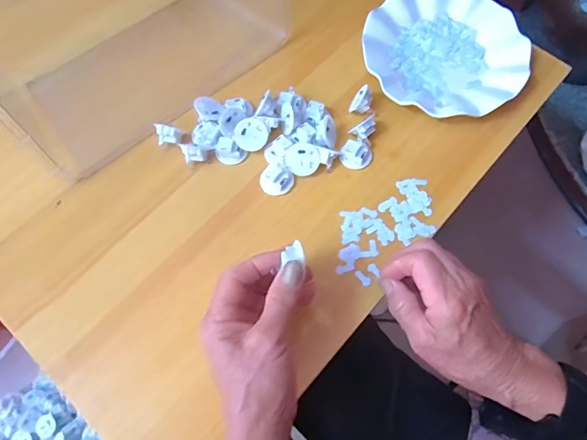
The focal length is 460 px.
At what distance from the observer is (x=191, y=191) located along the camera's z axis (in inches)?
18.44

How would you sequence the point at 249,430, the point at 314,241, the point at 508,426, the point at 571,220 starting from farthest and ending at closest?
the point at 571,220 > the point at 314,241 > the point at 508,426 > the point at 249,430

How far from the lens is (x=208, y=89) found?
0.54 meters

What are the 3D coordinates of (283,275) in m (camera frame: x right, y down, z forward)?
(-0.007, 0.041, 0.347)

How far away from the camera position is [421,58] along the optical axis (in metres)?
0.52

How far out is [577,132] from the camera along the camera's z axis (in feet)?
3.22

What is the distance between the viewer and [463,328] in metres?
0.33

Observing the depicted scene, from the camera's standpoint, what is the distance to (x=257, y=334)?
322 millimetres

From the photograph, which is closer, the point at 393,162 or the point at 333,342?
the point at 333,342

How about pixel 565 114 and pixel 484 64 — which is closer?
pixel 484 64

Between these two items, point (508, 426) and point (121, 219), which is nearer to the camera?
point (508, 426)

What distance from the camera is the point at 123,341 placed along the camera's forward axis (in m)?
0.41

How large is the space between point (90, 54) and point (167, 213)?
263mm

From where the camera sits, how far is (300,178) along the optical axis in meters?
0.47

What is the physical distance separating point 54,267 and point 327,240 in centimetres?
25.6

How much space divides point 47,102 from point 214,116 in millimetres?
212

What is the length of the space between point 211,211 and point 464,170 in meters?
0.26

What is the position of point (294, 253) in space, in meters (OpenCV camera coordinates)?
(0.001, 0.026, 0.361)

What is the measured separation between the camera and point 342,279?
1.400 ft

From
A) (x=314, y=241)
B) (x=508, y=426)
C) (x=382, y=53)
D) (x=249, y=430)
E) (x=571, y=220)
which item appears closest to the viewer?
(x=249, y=430)

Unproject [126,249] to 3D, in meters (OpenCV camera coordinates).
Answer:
(-0.153, 0.027, 0.442)

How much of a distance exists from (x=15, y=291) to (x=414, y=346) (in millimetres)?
352

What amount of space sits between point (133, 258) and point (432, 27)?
421 millimetres
